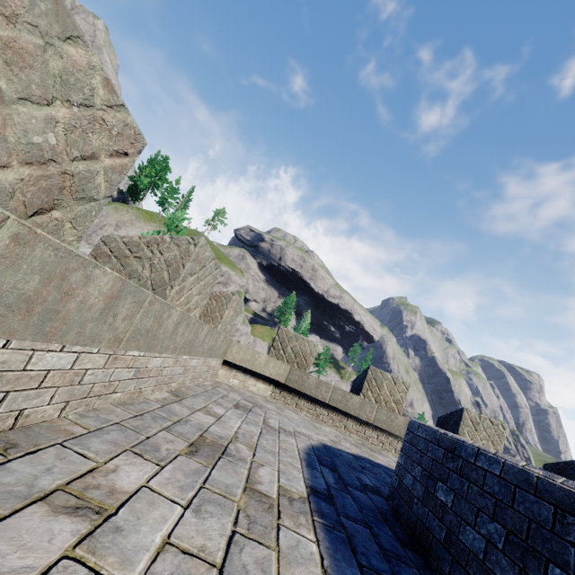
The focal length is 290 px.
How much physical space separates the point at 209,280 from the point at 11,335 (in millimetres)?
3207

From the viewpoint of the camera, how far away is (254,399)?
6625mm

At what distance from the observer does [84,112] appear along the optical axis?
160cm

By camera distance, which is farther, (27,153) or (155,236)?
(155,236)

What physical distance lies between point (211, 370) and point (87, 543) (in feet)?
17.0

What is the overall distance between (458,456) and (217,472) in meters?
2.03

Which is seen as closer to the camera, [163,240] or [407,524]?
[407,524]

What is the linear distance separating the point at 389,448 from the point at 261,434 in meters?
5.69

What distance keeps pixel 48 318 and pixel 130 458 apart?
1.06m

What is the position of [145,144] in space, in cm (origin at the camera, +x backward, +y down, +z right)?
(-212, -106, -105)

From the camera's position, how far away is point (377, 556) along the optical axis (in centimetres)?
206

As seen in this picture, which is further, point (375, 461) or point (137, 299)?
point (375, 461)

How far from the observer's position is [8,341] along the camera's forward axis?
1.43m

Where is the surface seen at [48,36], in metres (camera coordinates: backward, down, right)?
(-1.30, -1.14, -1.09)

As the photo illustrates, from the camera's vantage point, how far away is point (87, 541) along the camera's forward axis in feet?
3.82

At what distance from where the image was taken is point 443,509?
240 cm

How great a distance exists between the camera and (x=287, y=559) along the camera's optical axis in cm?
160

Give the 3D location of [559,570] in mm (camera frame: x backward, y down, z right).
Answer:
(-1475, 1449, 1394)

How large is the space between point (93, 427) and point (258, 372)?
18.6ft

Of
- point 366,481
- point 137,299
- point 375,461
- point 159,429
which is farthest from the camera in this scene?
point 375,461

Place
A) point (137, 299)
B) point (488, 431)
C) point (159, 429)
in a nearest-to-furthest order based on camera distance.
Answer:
point (137, 299) < point (159, 429) < point (488, 431)

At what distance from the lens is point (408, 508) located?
286 centimetres

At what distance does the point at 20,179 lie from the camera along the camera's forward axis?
4.70 ft
